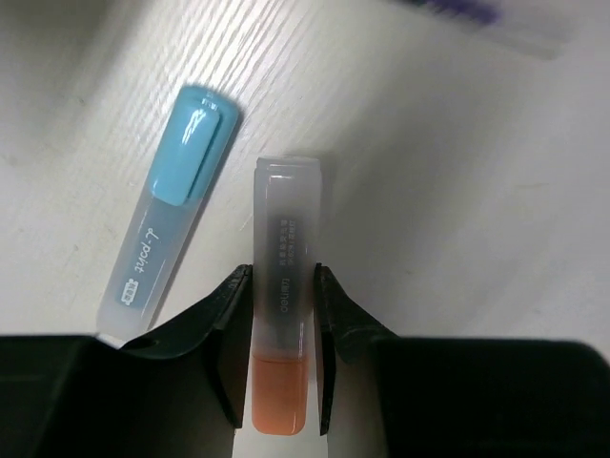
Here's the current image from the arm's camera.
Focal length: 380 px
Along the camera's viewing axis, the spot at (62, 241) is 16.9 centimeters out.
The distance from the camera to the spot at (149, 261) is 16.1 centimeters.
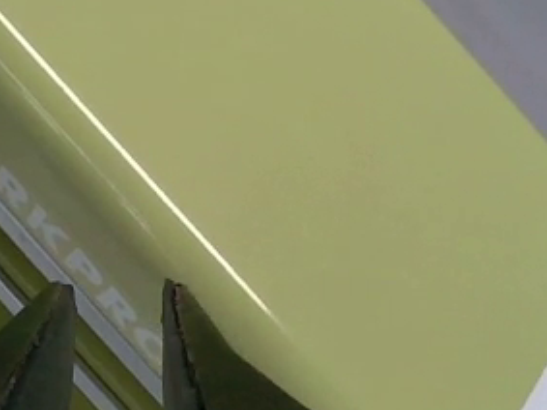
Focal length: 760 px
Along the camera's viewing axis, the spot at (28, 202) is 22.4 centimeters out.
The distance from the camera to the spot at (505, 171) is 26.5 centimeters.
